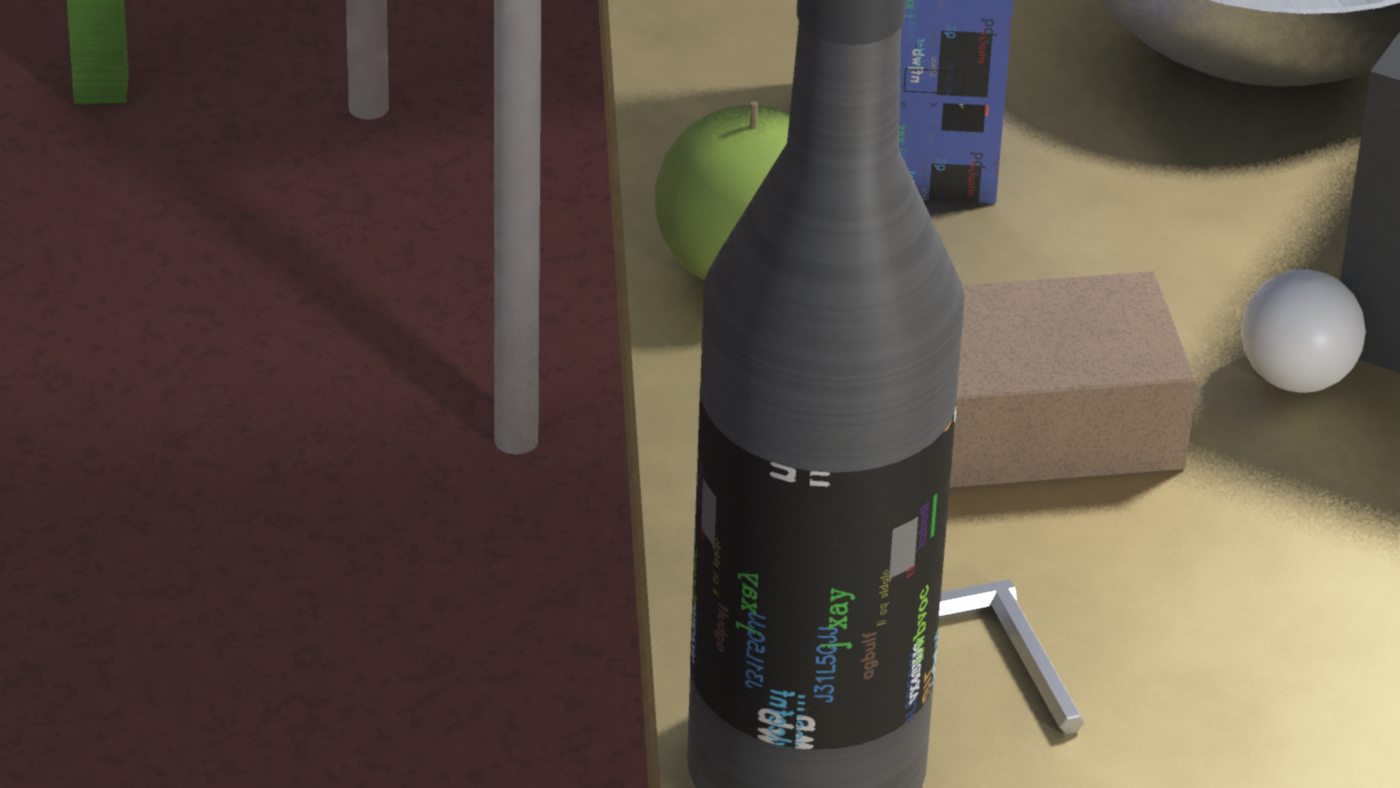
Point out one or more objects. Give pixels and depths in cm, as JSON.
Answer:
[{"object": "box", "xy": [1070, 381], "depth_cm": 152.9}]

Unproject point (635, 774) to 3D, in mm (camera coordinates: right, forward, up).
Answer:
(-38, 2677, -224)

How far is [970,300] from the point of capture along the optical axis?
1.562 meters

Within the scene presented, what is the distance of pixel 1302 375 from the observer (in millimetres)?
1570

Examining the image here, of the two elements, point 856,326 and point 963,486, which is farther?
point 963,486

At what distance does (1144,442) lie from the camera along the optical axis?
5.074ft

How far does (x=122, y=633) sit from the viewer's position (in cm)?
276.0

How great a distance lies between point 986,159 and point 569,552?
119.8cm

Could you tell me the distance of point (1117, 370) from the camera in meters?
1.535

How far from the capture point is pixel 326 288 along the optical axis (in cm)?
303.1

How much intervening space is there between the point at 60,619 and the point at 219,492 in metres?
0.150

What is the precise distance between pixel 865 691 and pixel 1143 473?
0.709 ft

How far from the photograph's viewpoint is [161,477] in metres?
2.875

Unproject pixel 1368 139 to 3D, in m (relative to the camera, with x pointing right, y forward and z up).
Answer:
(0.228, 1.552, 0.087)

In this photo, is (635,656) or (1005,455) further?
(635,656)

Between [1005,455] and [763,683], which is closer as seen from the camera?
[763,683]

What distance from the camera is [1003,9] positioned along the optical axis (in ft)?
5.311

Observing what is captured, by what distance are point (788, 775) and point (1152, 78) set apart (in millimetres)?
443
